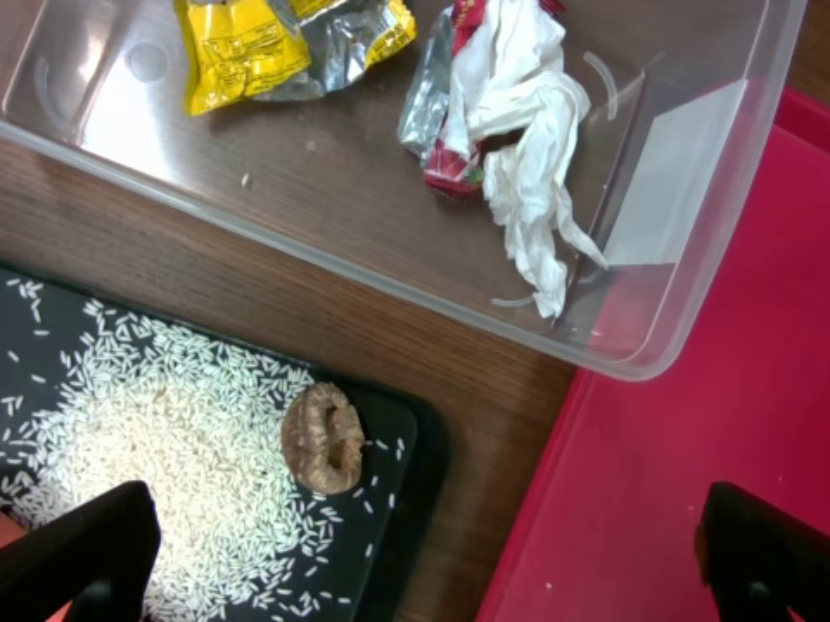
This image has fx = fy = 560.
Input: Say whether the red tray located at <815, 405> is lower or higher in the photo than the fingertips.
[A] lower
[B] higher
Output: B
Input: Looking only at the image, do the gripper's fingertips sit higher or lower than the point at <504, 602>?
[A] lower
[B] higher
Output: B
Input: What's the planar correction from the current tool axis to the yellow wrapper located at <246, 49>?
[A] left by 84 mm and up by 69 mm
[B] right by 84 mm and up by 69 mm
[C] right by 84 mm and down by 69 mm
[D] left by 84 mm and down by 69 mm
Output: A
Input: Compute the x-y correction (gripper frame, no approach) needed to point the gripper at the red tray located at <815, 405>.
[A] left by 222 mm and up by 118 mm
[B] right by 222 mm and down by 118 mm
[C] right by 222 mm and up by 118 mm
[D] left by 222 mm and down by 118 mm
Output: B
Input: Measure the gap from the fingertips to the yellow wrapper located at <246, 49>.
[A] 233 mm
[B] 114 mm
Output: A
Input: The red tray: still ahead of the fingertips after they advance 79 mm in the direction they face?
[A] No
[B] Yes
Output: B
